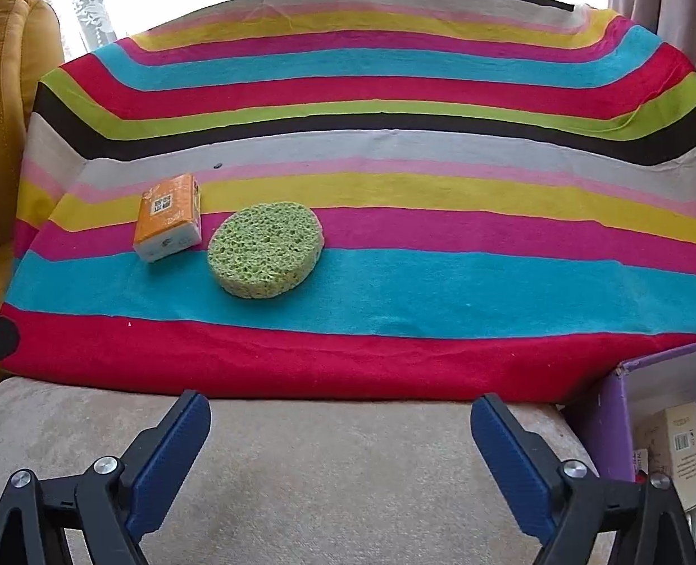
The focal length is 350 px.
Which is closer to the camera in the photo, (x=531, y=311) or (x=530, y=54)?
(x=531, y=311)

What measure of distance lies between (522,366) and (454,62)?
0.44 m

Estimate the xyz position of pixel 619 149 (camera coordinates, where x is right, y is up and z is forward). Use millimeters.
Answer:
(338, 169, 307)

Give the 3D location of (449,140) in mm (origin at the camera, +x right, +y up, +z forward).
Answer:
(101, 142, 313)

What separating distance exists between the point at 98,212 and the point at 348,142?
0.28m

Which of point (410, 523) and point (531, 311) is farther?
point (531, 311)

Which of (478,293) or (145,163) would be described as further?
(145,163)

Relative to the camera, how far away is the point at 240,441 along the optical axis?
0.14m

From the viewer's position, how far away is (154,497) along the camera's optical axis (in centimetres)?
6.2

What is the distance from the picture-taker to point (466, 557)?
0.09 metres

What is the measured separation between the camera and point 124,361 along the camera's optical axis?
0.617 feet

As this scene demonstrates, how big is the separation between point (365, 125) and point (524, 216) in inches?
7.57

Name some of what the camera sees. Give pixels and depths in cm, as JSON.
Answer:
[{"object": "striped cloth", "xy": [458, 280], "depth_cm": 20.9}, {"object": "purple box", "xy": [598, 414], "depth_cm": 16.2}, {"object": "round green sponge", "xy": [265, 249], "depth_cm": 21.9}, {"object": "orange packet", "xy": [168, 224], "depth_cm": 22.8}]

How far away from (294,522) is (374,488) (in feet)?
0.11

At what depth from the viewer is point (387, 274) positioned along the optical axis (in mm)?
216

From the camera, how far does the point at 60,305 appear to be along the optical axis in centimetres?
23.0

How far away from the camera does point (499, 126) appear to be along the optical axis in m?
0.33

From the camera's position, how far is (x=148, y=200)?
0.825 ft
